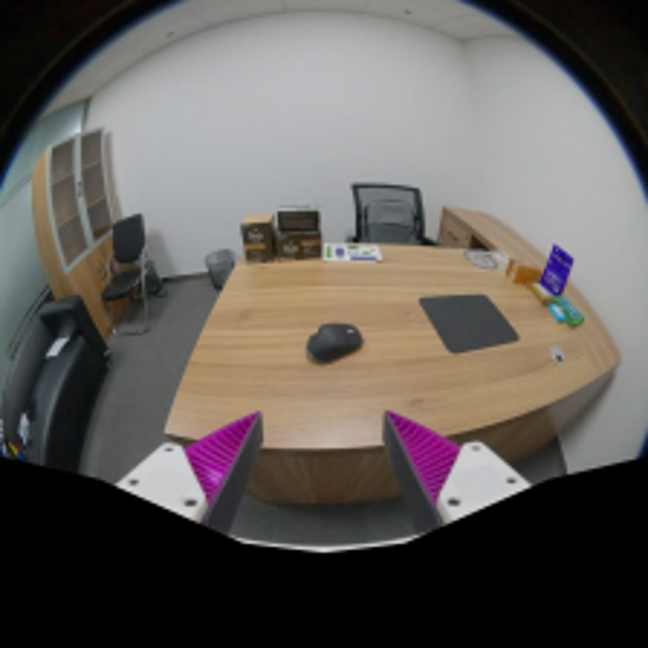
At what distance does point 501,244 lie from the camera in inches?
41.06

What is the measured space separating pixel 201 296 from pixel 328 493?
1836mm

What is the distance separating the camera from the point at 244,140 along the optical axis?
145.2 cm

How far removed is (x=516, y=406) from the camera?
380 millimetres

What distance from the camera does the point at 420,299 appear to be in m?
0.652

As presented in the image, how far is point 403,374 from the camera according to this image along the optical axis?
0.466 metres

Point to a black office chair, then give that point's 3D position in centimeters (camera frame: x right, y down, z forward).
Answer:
(386, 212), at (32.3, -57.7, 121.1)

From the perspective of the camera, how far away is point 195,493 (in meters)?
0.064

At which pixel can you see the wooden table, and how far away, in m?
(261, 363), 0.494 m

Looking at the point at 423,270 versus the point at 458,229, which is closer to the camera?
the point at 423,270

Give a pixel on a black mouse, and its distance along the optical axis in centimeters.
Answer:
[337, 342], 48.7 centimeters

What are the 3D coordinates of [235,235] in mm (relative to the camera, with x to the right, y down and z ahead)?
(-746, -734, 1956)

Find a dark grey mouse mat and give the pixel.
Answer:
(467, 319)

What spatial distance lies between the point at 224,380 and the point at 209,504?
1.401 ft

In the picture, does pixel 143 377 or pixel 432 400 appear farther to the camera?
pixel 143 377

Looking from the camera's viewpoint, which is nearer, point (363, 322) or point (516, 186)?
point (363, 322)

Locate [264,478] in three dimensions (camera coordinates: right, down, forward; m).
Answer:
(-0.150, 0.391, 0.535)

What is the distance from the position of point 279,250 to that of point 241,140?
4.592 ft

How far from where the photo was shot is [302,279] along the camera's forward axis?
2.411ft

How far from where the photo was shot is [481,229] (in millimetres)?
1184

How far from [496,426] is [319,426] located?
34.0cm
